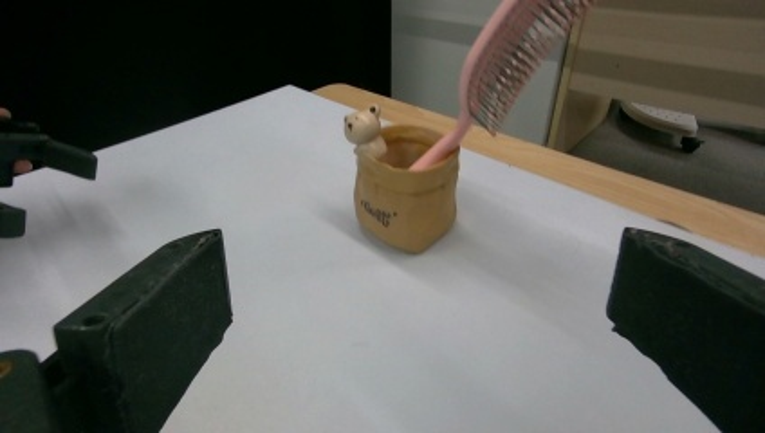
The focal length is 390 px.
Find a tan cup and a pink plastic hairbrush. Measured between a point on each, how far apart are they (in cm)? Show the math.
Tan cup: at (405, 199), depth ≈ 27.7 cm
Pink plastic hairbrush: at (527, 24), depth ≈ 22.4 cm
Gap across the image ≈ 11.9 cm
Depth gap = 27.7 - 22.4 = 5.3 cm
Straight-line distance = √(gap across the image² + depth gap²) = √(11.9² + 5.3²) = 13.0 cm
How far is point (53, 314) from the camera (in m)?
0.279
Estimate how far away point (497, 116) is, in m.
0.252
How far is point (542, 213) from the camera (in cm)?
34.1
